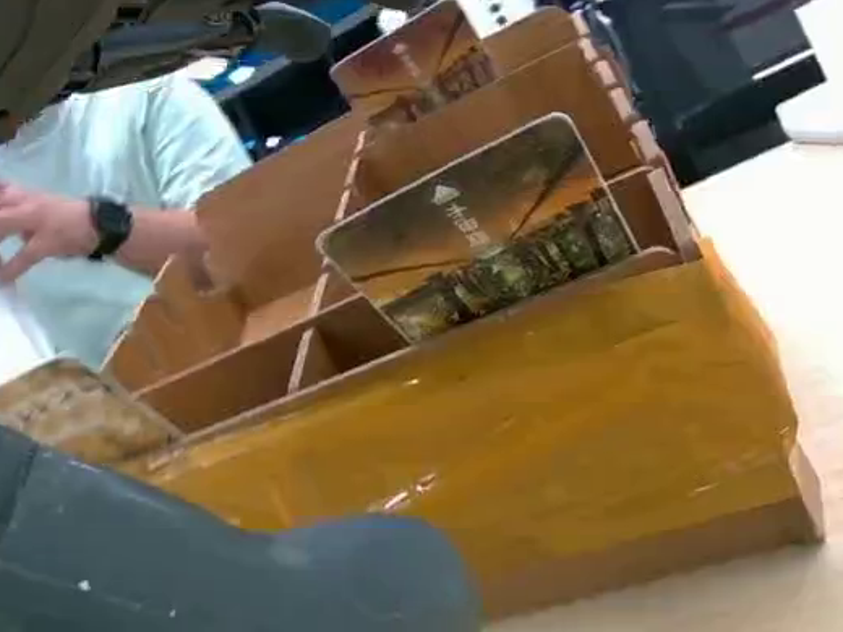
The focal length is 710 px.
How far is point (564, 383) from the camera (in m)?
0.14
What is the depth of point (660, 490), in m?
0.15
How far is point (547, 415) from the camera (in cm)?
14.5
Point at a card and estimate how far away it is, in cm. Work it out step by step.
Position in the image: (506, 222)
Edges: (366, 296), (601, 178)
Apparent size = sqrt((601 - 366)^2 + (296 - 178)^2) = 263 px
Real size: about 5.2 cm
Depth = focal length * real size / apparent size = 710 * 5.2 / 263 = 14.0 cm
